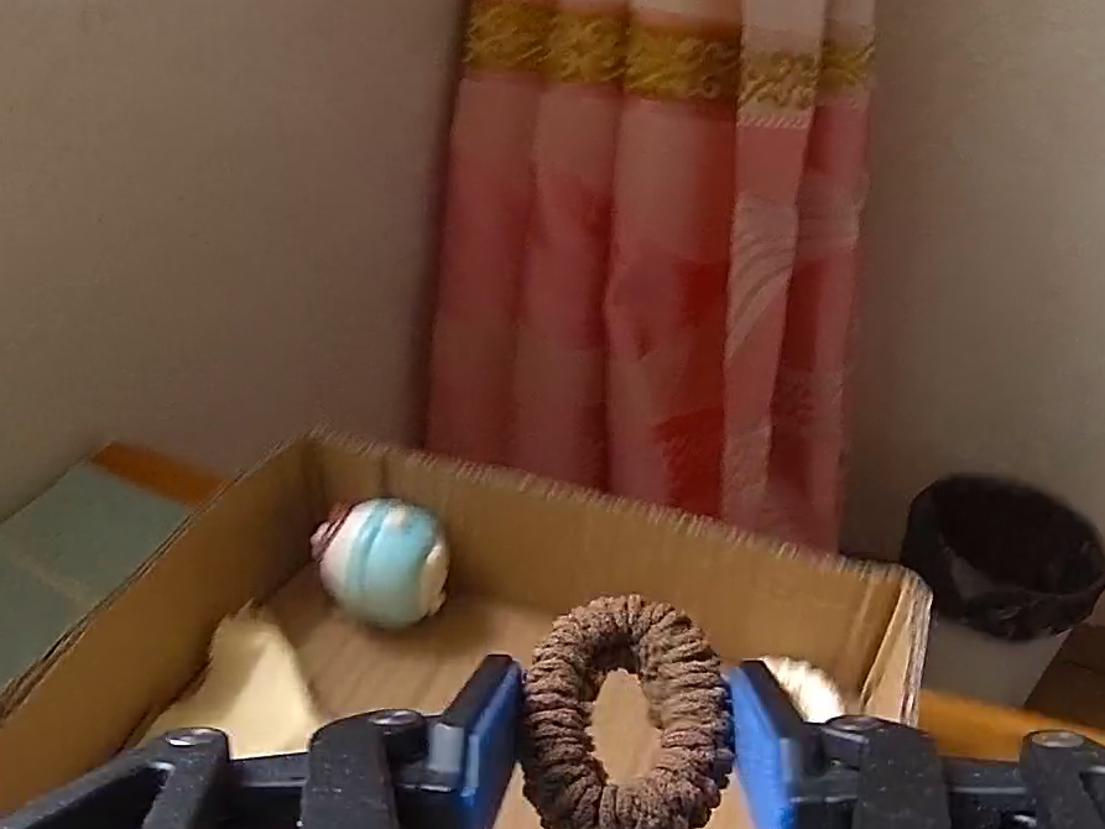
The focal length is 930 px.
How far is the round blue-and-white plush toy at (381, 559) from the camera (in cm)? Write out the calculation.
Actual size ≈ 4.9 cm
Edges: (371, 500), (394, 628)
Size in the image = √((394 − 371)² + (628 − 500)²) = 130 px
Depth = focal length × actual size / size in the image = 930 × 4.9 / 130 = 35.1 cm
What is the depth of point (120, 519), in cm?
40.3
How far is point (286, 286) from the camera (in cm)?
59.5
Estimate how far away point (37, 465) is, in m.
0.415
